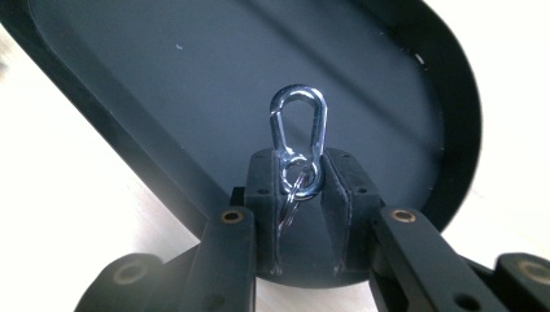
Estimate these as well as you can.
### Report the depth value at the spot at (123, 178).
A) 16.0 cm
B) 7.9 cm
A

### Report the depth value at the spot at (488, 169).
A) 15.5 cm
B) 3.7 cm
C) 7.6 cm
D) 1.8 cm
A

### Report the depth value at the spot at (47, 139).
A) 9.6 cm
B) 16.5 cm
B

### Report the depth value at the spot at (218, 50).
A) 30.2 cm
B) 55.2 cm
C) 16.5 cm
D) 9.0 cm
C

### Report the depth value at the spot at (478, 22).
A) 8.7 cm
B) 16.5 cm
B

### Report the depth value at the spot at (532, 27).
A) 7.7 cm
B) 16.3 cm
B

